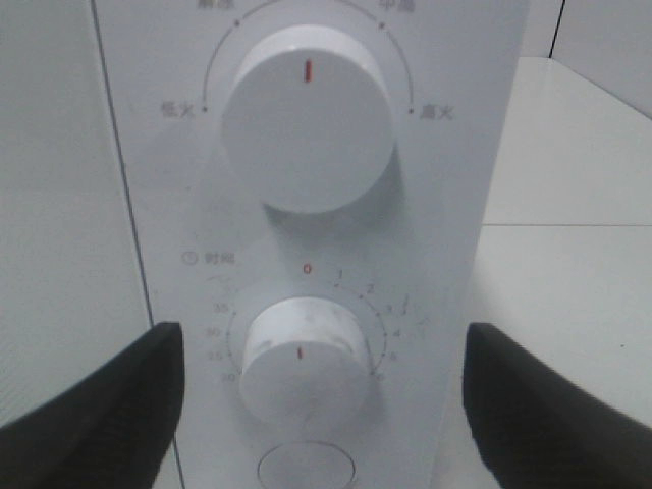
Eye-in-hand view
Q1. how much do i slide the jaws over and up or down so they're lined up on the round button at column 309, row 131
[metres] Return JSON. Positive means right and down.
A1. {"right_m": -0.004, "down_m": -0.052}

